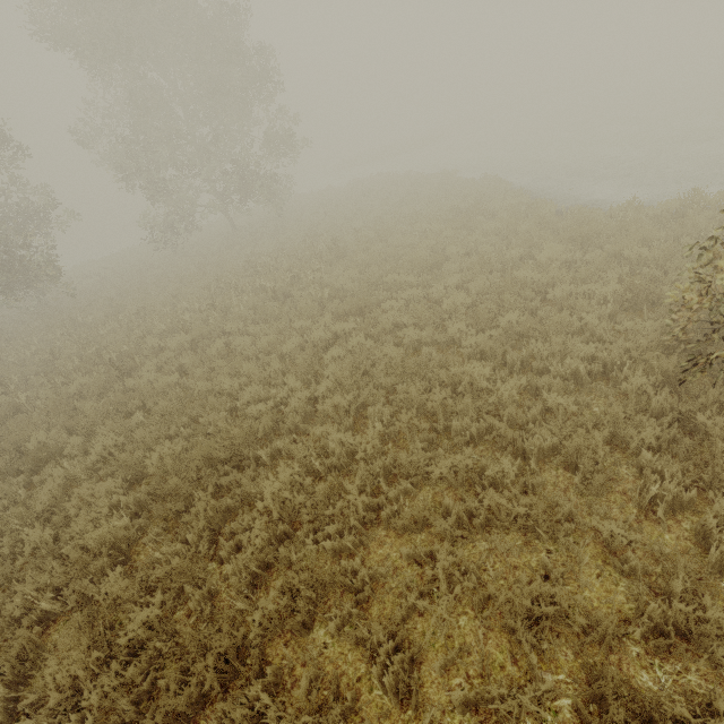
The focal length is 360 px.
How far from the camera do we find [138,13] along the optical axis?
15891 mm

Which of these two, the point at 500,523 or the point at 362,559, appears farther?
the point at 362,559

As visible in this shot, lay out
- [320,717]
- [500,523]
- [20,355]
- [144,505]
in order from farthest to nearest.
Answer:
1. [20,355]
2. [144,505]
3. [500,523]
4. [320,717]

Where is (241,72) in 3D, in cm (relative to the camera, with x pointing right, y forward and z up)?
(-640, 1922, 1534)

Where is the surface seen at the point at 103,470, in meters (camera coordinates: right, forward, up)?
(-5.04, 7.06, -2.11)

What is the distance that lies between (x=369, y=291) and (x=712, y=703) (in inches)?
352

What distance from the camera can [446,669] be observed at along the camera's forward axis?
326cm

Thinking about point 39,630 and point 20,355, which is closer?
point 39,630

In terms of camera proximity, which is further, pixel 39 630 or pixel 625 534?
pixel 39 630

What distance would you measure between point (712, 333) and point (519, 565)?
12.4 ft

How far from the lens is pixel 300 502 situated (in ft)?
17.0

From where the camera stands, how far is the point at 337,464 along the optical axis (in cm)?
539

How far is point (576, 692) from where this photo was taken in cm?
293

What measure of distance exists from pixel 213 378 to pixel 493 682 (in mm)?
7377

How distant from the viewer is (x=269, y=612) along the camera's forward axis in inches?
160

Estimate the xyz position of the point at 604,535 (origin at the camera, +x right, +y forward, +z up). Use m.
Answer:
(2.36, 3.52, -1.69)

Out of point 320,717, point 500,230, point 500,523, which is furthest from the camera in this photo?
point 500,230

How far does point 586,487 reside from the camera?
169 inches

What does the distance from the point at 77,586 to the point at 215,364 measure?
16.0ft

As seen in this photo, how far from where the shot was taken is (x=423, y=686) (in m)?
3.20

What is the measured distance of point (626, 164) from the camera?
15.9 meters
